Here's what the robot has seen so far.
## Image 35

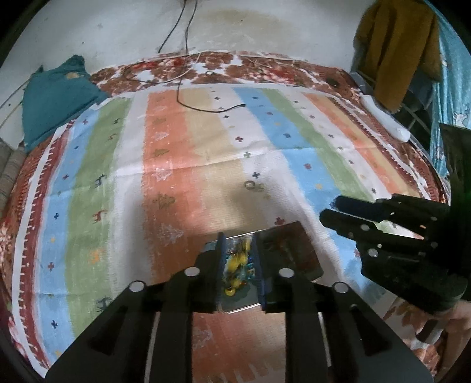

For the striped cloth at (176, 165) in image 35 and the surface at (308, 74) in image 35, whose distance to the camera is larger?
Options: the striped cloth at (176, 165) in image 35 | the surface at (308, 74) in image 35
the surface at (308, 74) in image 35

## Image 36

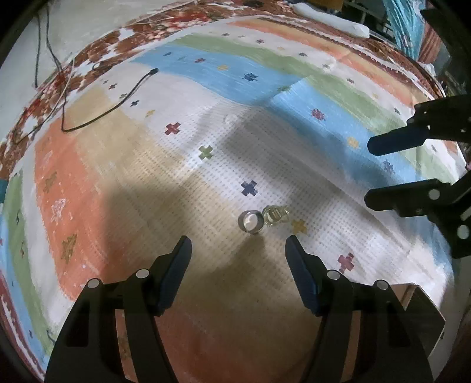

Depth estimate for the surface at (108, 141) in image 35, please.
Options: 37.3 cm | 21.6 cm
37.3 cm

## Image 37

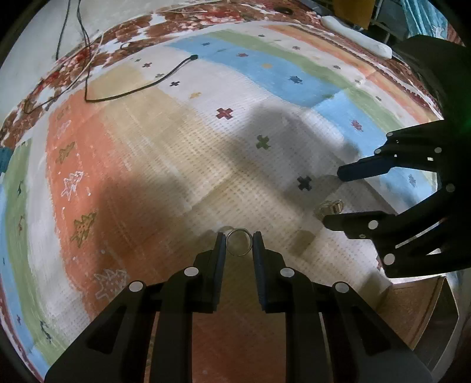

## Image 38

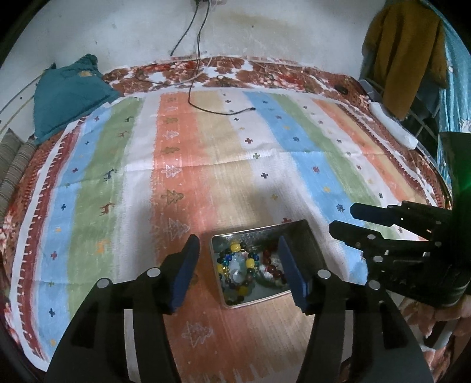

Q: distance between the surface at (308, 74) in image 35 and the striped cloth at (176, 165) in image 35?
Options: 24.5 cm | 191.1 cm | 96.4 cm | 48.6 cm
96.4 cm

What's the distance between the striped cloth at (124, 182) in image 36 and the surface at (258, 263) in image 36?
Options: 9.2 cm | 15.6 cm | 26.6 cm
15.6 cm

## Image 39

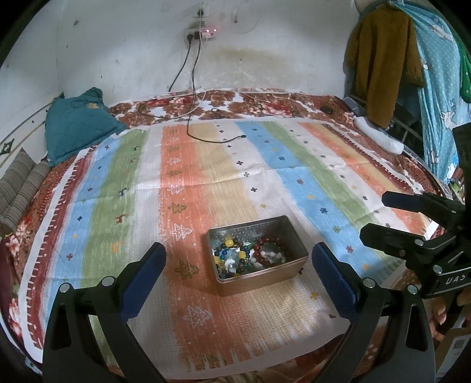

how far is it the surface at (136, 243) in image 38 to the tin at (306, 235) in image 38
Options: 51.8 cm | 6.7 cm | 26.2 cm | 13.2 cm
26.2 cm

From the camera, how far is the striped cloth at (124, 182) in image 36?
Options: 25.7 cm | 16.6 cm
16.6 cm

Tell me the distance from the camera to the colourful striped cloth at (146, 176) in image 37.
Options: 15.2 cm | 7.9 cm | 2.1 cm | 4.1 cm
15.2 cm

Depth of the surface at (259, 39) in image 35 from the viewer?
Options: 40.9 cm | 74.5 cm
74.5 cm

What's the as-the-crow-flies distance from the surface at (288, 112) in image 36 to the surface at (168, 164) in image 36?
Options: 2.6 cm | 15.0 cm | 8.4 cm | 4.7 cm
15.0 cm

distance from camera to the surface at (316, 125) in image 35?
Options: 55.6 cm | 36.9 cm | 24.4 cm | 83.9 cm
55.6 cm

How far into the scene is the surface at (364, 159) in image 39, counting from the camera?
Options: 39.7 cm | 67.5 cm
67.5 cm

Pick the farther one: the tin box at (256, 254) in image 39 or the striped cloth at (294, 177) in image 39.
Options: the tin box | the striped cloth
the striped cloth

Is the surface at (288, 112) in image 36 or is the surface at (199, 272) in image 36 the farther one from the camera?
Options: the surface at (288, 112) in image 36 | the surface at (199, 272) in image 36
the surface at (288, 112) in image 36

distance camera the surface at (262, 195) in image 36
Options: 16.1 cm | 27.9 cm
16.1 cm

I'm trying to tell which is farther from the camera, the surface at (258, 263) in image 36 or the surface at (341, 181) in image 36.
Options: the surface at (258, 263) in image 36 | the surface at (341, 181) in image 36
the surface at (341, 181) in image 36

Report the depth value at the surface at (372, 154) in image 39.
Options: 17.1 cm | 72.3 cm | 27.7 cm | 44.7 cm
72.3 cm

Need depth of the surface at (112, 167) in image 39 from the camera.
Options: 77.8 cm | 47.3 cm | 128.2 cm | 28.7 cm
47.3 cm

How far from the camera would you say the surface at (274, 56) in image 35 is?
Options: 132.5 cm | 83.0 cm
83.0 cm

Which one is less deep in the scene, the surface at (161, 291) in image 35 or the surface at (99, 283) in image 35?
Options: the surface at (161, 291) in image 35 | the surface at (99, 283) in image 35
the surface at (161, 291) in image 35

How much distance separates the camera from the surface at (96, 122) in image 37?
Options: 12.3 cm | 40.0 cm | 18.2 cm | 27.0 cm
18.2 cm

